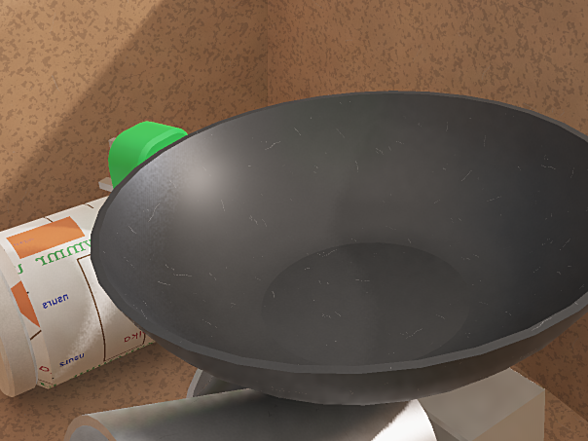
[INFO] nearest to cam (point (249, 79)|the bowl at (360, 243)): the bowl at (360, 243)
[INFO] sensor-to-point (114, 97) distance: 52.6cm
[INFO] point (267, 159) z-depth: 35.6cm
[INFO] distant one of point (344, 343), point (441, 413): point (441, 413)
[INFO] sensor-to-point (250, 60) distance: 57.6cm
